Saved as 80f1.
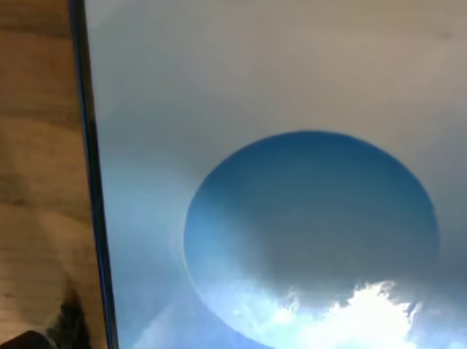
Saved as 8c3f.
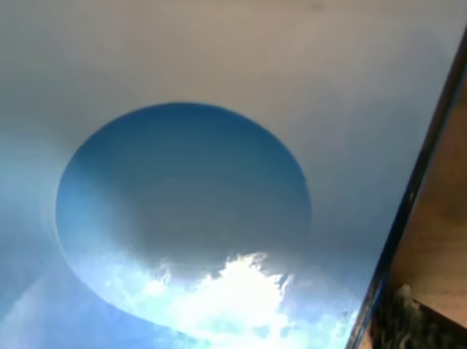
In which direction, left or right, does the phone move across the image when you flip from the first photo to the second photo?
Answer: Left
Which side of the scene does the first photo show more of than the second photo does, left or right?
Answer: Left
